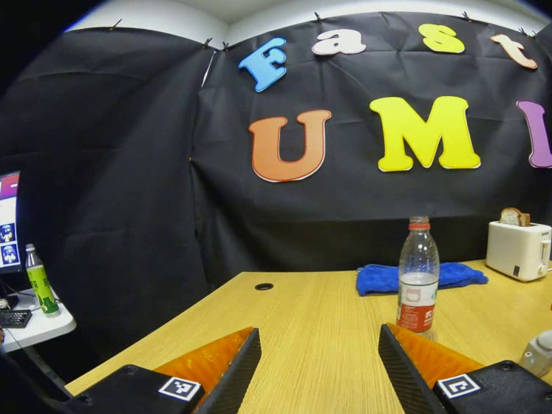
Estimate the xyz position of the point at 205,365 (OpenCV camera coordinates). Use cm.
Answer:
(-4.1, 8.6, 8.9)

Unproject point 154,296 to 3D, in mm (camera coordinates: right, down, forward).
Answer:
(-430, 321, 678)

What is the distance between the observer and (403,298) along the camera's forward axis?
0.880ft

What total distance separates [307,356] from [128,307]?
62.9cm

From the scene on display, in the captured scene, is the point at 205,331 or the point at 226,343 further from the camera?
the point at 205,331

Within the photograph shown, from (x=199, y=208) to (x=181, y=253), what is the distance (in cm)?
20.3

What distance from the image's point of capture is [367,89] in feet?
2.229

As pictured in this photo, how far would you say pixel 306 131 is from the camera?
75.3cm

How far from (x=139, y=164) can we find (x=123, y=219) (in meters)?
0.219

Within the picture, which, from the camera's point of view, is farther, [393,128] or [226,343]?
[393,128]

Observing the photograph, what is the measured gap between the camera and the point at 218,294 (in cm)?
58.6

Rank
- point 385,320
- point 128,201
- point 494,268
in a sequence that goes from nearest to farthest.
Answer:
point 385,320
point 494,268
point 128,201

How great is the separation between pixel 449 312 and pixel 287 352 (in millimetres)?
315

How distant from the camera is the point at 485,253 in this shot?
0.539 m

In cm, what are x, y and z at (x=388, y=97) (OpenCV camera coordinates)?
(34.6, -42.9, 64.9)

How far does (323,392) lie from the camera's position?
0.189m

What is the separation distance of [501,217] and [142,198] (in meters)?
1.137

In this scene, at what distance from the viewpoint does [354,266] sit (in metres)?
0.696

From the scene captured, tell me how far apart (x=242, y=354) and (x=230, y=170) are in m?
0.794

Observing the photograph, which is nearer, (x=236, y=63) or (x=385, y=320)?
(x=385, y=320)

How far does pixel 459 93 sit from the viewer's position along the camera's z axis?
1.833 feet

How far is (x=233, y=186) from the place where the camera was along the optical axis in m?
0.833

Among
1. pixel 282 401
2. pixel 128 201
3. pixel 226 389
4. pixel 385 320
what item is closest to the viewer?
pixel 226 389
